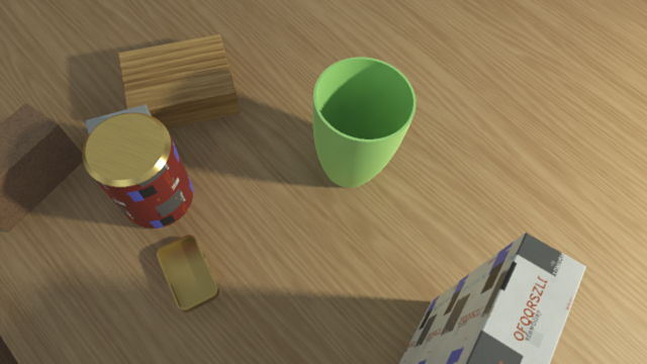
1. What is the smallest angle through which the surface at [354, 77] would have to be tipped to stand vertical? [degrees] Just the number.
2
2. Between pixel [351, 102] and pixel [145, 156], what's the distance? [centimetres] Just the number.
21.2
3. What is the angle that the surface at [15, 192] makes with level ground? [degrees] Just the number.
90
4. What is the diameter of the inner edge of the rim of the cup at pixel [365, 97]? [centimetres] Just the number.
8.7
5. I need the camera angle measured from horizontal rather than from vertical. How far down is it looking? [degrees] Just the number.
64
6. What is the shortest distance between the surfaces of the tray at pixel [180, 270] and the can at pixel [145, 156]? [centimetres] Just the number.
2.1
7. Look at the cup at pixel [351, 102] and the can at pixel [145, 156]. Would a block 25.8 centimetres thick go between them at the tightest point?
no
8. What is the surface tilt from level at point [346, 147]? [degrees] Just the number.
89
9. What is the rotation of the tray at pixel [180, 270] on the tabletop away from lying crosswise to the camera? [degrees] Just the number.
61
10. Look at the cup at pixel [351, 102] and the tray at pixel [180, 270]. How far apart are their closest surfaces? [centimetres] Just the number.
14.8
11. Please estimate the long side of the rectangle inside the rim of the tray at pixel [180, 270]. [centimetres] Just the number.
6.6
